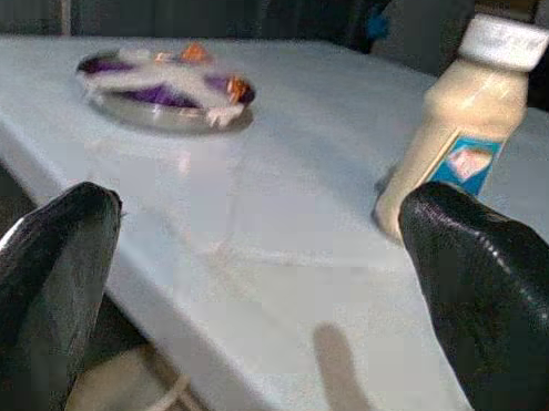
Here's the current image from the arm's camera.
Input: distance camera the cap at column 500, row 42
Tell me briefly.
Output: About 9.0in from the camera.
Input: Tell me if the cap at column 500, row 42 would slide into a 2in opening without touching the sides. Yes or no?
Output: Yes
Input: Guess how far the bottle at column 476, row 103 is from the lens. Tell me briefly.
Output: Somewhere near 9.4in.
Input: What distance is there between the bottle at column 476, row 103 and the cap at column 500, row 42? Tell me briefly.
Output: Straight line: 1.3in.
